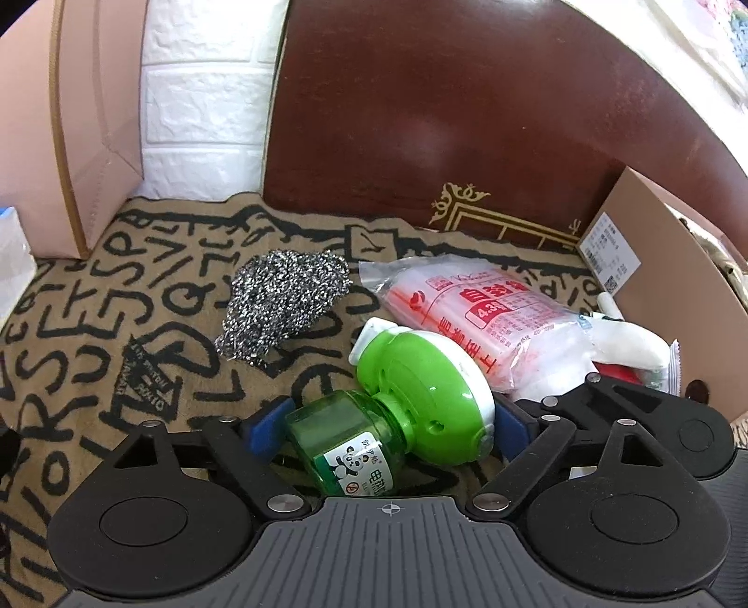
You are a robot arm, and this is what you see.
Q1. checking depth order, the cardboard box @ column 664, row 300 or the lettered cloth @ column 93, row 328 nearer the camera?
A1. the lettered cloth

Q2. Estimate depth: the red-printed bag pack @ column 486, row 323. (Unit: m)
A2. 0.168 metres

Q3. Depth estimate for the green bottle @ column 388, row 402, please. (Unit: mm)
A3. 129 millimetres

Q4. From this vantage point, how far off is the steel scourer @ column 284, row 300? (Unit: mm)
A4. 154 millimetres

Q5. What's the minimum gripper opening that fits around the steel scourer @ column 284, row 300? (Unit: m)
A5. 0.043 metres

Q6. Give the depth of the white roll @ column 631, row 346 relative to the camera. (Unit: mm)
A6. 168 millimetres

